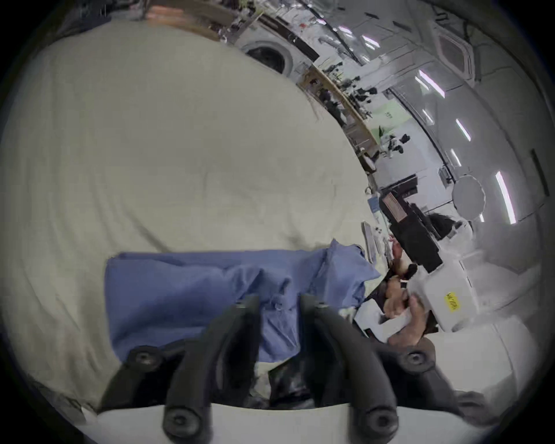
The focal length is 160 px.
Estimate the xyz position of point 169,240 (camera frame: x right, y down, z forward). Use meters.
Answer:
(-0.117, 0.019, 0.153)

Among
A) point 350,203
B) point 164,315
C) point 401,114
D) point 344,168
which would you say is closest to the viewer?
point 164,315

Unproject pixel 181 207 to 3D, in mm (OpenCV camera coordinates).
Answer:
(-115, -18, 175)

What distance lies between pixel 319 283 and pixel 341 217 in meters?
0.265

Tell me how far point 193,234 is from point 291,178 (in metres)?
0.241

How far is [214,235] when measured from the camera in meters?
0.194

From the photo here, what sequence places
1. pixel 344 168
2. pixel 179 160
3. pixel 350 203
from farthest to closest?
pixel 344 168 > pixel 350 203 > pixel 179 160

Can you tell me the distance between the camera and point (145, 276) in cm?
11.7

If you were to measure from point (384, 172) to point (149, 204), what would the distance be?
207.86 inches

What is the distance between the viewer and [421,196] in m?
4.959

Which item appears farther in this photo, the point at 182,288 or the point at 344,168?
the point at 344,168

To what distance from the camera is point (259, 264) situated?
0.208 meters

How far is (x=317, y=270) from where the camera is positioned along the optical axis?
0.262m

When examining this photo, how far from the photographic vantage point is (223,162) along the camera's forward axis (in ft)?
0.779

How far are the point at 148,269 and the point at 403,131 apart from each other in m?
5.765

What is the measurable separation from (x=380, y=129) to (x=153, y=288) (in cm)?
444.2

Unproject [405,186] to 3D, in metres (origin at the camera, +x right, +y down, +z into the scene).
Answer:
(4.528, -1.268, 4.639)

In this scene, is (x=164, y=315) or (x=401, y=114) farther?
(x=401, y=114)

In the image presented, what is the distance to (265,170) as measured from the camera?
0.978ft

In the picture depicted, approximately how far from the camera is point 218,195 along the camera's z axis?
0.216 metres

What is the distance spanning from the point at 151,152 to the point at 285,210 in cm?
23.5

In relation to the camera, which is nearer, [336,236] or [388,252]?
[336,236]

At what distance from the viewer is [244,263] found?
19.5 cm
